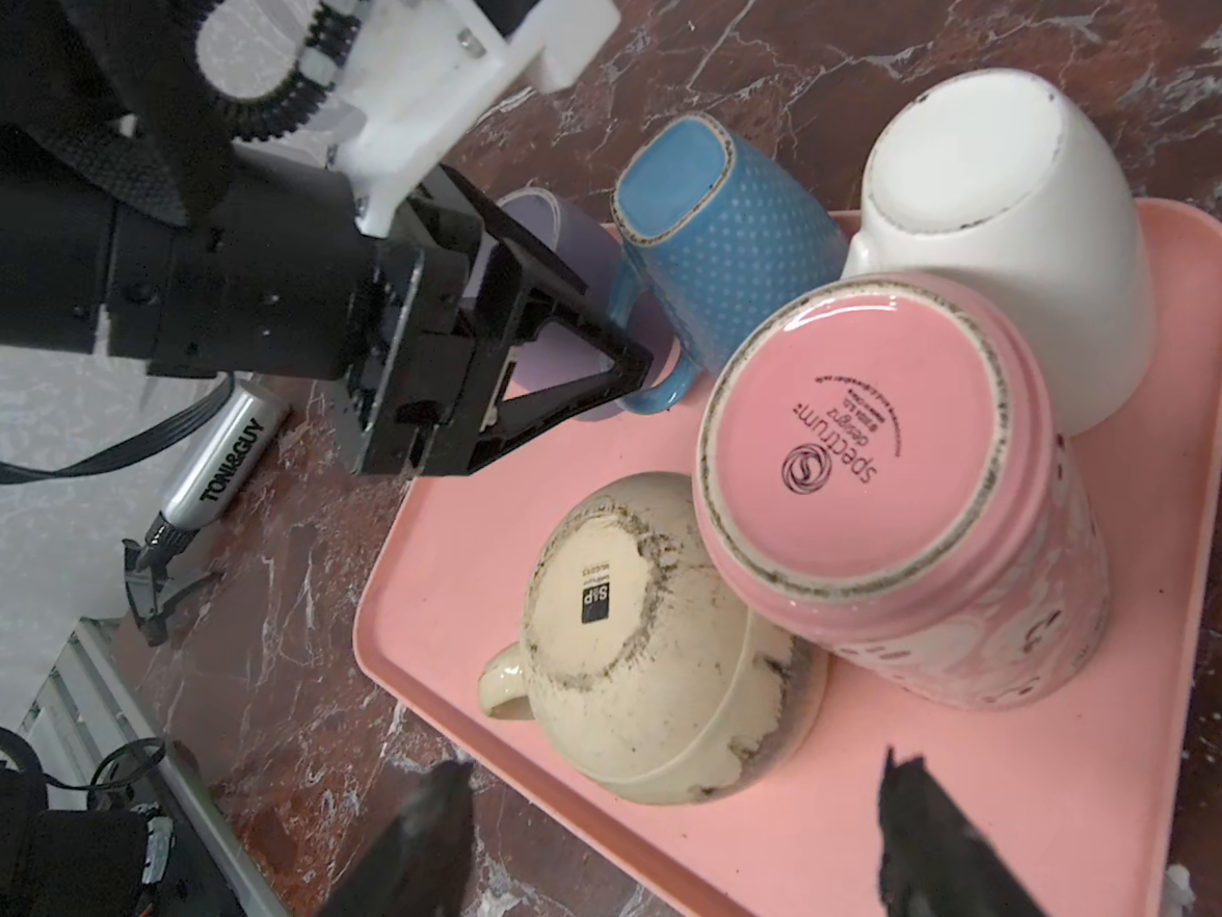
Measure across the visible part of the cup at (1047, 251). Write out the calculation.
Real size ≈ 10.5 cm
Edges: (883, 133), (1154, 328)
Size in pixels = √((1154 - 883)² + (328 - 133)²) = 334 px
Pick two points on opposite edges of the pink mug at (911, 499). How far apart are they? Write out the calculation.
Real size ≈ 7.7 cm
Edges: (719, 568), (1065, 444)
Size in pixels = √((1065 - 719)² + (568 - 444)²) = 368 px
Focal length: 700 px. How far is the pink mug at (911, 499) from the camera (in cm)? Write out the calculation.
Depth = focal length × real size / size in pixels = 700 × 7.7 / 368 = 14.6 cm
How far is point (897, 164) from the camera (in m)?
0.20
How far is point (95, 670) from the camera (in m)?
0.60
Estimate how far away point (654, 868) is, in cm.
25.6
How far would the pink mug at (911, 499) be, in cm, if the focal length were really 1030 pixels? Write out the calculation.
Depth = focal length × real size / size in pixels = 1030 × 7.7 / 368 = 21.6 cm
